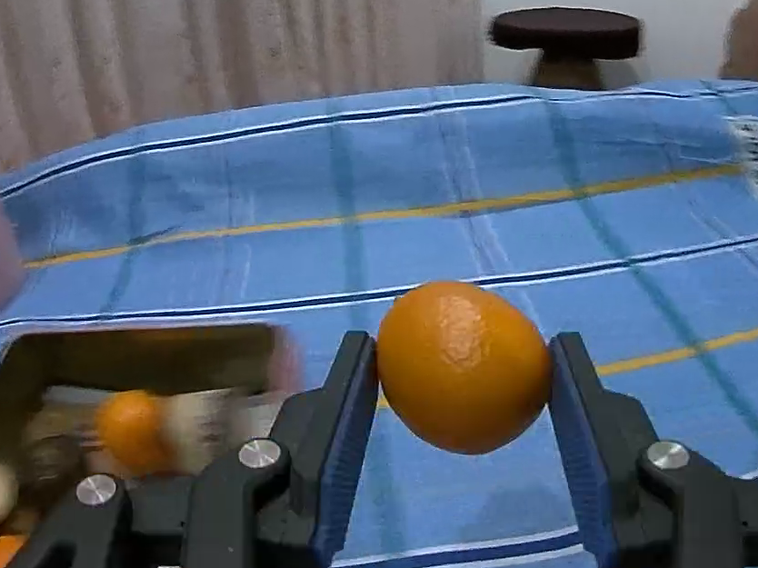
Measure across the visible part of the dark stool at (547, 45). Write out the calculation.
Physical size ≈ 55.5 cm
Edges: (493, 42), (638, 52)
Size in the image = √((638 - 493)² + (52 - 42)²) = 145 px
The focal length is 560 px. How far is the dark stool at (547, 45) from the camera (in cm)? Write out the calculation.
Distance from the camera = focal length · physical size / size in the image = 560 · 55.5 / 145 = 214.3 cm
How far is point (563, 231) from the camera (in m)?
0.345
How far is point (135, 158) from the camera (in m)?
0.368
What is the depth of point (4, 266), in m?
0.297
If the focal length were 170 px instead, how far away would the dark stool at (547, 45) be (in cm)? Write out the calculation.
Distance from the camera = focal length · physical size / size in the image = 170 · 55.5 / 145 = 65.1 cm
